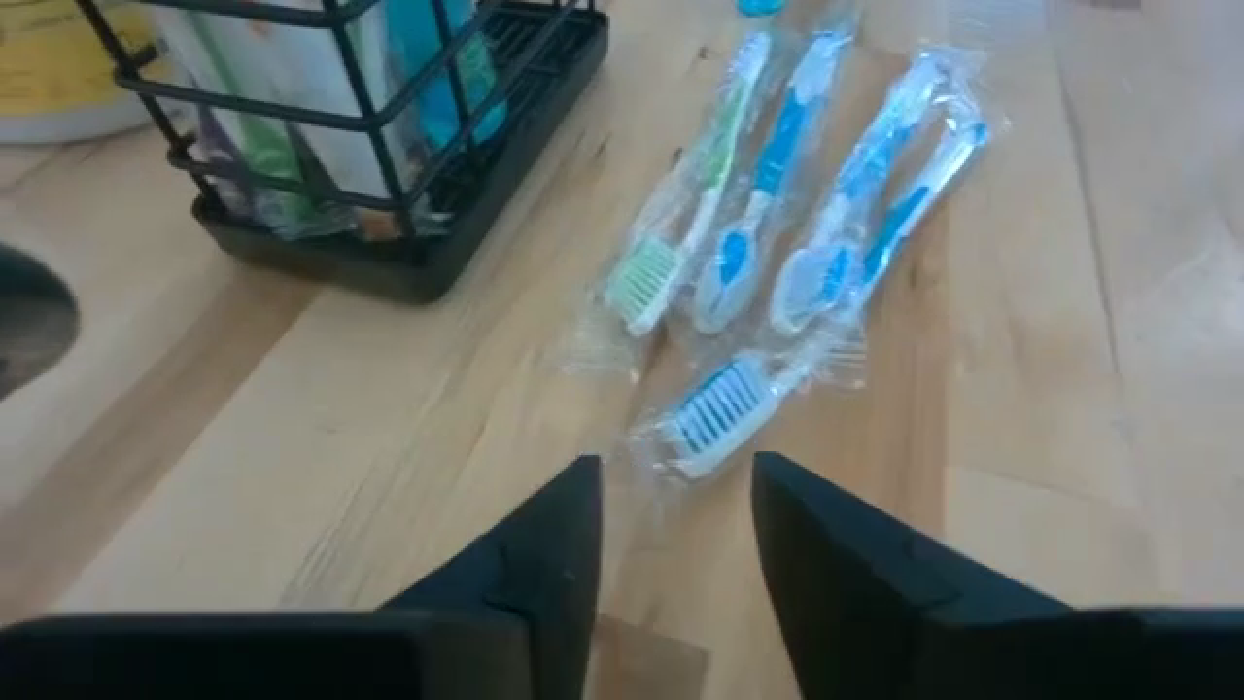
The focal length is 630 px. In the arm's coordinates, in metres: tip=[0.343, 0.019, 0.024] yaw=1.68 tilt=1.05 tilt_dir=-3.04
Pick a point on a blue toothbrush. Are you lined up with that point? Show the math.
Blue toothbrush: at (727, 284)
Where the gripper would land if lowered straight down: (671, 549)
Error right in the picture ≈ 0.017 m
Error up in the picture ≈ 0.066 m
Picture right, in the arm's axes = (cos(yaw), sin(yaw)) = (cos(1.68), sin(1.68)) = (-0.109, 0.994)
Picture up, in the arm's axes = (-sin(yaw), cos(yaw)) = (-0.994, -0.109)
Move = error right * picture right + error up * picture up = 0.017 * (-0.109, 0.994) + 0.066 * (-0.994, -0.109) = (-0.067, 0.010) m
Target = tip + move = (0.343, 0.019) + (-0.067, 0.010) = (0.276, 0.029) m
Distance to move = sqrt((-0.067)^2 + 0.010^2) = 0.068 m
Lined up (within 0.02 m)? 0.068 >= 0.02, so no
